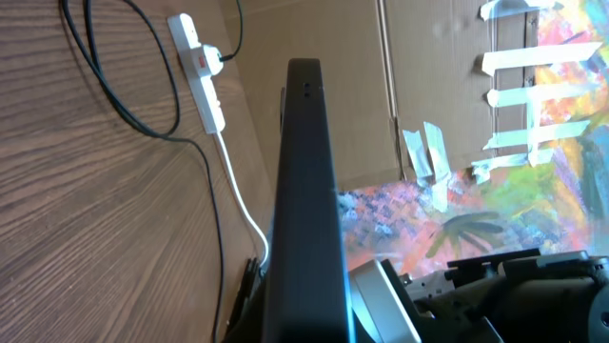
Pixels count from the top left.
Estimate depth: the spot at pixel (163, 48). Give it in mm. 473
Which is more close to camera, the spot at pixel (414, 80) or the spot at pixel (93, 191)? spot at pixel (93, 191)
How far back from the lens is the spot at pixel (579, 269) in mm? 219
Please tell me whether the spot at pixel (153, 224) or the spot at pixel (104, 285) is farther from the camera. spot at pixel (153, 224)
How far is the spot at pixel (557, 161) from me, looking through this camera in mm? 1038
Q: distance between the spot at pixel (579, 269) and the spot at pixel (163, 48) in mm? 552
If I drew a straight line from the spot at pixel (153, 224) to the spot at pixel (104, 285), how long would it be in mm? 98
